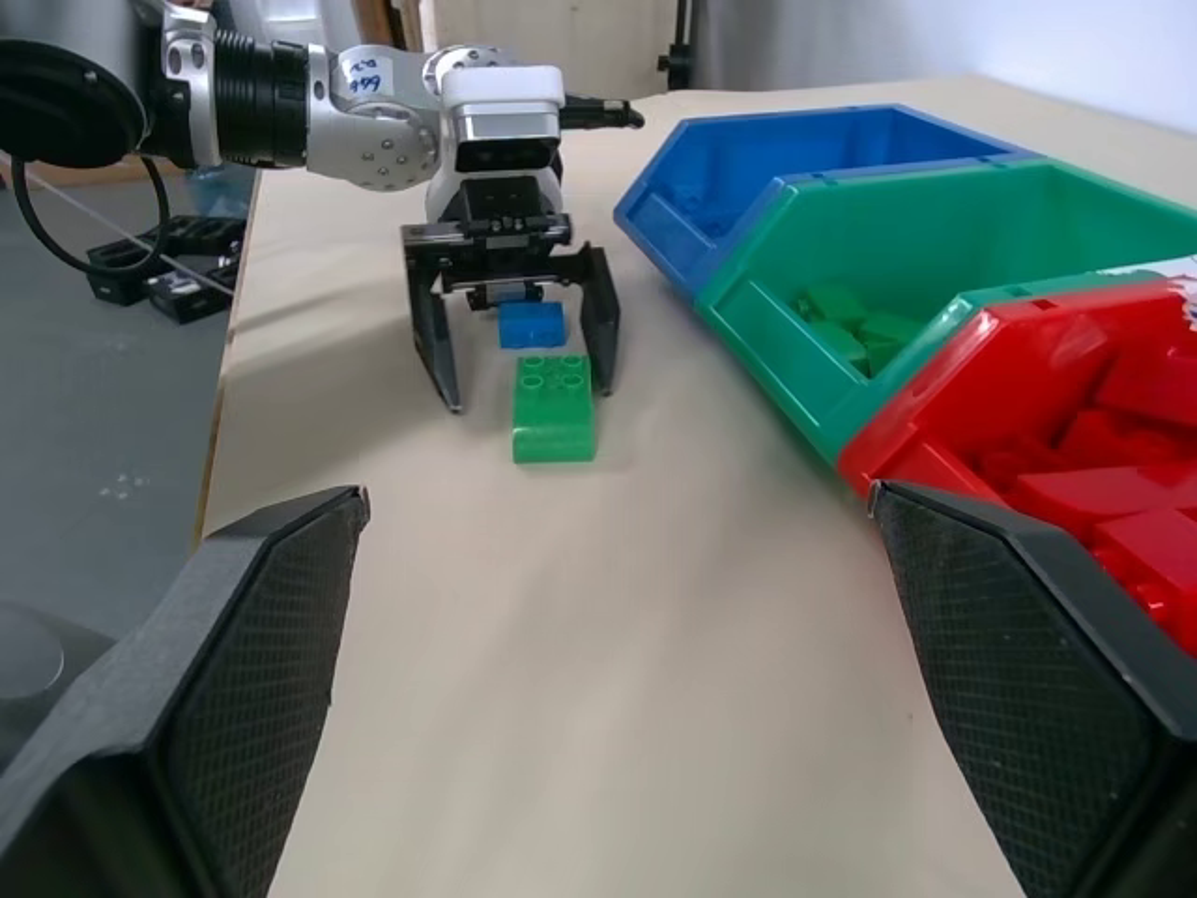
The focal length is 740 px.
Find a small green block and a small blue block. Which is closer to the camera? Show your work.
Small green block: pixel (833, 335), depth ≈ 29.2 cm
Small blue block: pixel (530, 326), depth ≈ 34.8 cm
Depths: 29.2 < 34.8
Closer to the camera: small green block
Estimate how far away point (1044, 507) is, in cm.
19.5
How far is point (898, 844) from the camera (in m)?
0.17
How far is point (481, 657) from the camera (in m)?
0.21
